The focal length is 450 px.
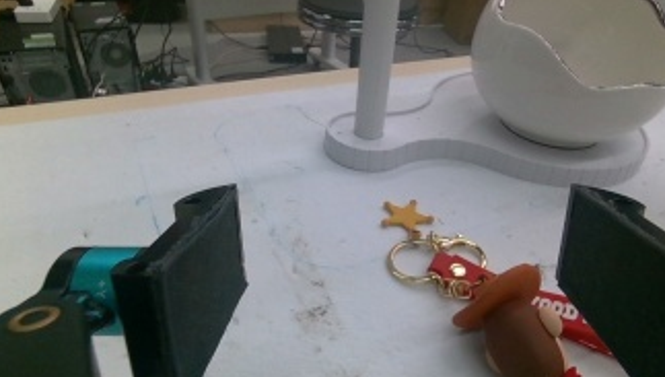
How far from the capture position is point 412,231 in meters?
0.244

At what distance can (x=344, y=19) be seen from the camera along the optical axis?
1.063 m

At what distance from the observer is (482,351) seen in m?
0.184

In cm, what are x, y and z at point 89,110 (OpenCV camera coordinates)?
(-17.9, -5.7, 34.4)

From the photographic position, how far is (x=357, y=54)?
123.7 centimetres

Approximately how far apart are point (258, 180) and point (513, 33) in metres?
0.179

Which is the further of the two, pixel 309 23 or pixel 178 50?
pixel 178 50

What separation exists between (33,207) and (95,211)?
32mm

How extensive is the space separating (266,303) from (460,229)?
11.6cm

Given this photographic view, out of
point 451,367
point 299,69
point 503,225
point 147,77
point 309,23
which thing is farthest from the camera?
point 299,69

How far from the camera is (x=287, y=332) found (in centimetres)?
18.8

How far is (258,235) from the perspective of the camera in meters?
0.237

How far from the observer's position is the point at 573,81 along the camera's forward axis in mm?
254

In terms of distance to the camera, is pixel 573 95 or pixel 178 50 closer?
pixel 573 95

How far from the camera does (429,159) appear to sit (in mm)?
307

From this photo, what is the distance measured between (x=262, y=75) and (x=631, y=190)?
1903 mm

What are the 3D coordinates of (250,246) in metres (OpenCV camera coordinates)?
(-0.042, 0.030, 0.230)

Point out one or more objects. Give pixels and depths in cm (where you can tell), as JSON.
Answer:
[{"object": "small gold star", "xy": [406, 215], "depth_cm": 25.5}, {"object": "gold ring", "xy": [418, 260]}, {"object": "red strap", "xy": [573, 322]}]
